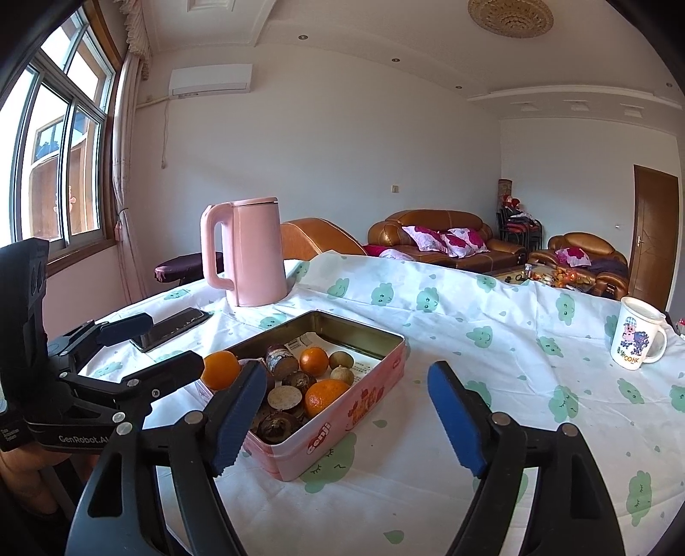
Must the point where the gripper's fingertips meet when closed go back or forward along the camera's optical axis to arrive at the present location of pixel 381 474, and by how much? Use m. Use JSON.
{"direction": "forward", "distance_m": 0.043}

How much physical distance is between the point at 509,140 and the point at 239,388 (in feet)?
17.341

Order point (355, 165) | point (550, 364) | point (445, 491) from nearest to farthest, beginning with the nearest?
point (445, 491)
point (550, 364)
point (355, 165)

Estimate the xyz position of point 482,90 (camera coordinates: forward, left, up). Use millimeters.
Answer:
(2626, -2037, 3054)

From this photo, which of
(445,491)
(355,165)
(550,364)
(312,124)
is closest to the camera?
(445,491)

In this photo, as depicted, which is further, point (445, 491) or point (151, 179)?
point (151, 179)

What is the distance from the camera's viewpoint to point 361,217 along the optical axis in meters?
2.838

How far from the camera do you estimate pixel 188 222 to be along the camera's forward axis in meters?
2.018

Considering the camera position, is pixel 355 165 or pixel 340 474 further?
pixel 355 165

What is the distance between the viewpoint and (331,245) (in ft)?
4.726

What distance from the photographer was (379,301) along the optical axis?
1.677 feet

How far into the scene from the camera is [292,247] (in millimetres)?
1597

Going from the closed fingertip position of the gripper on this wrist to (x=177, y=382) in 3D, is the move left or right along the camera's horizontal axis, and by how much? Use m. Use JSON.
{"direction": "left", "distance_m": 0.093}

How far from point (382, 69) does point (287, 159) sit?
5.891ft

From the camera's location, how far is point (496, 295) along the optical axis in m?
0.429

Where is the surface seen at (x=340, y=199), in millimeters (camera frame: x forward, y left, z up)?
(2673, 56, 1009)

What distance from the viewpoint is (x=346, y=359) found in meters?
0.301

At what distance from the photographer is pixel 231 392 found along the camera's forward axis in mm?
87

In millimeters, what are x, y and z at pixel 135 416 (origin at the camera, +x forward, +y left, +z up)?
(76, 90, -52)

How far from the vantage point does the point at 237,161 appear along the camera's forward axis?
207.5 cm

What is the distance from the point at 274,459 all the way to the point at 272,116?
9.021ft

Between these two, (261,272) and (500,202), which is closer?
(261,272)

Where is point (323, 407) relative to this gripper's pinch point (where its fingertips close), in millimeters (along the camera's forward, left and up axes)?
(81, 20, -60)

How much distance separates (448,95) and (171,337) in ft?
14.238

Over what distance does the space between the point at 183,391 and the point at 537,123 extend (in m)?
5.233

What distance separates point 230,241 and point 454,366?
441mm

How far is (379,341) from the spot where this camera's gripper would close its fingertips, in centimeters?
20.1
